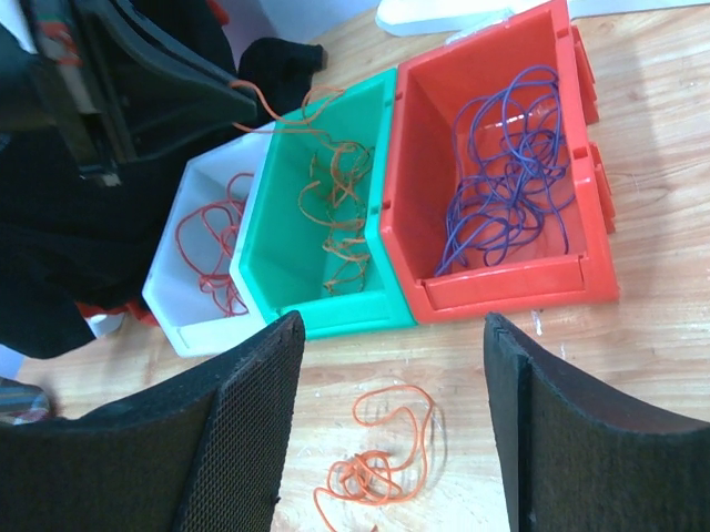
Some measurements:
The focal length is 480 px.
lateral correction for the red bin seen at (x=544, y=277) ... right 0.076 metres
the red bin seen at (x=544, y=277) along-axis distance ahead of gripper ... 0.079 metres
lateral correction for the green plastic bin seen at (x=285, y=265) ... left
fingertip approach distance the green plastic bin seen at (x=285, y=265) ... 0.152 metres
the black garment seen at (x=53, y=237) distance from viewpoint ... 0.372 metres
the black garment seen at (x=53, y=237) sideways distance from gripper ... left 0.278 metres
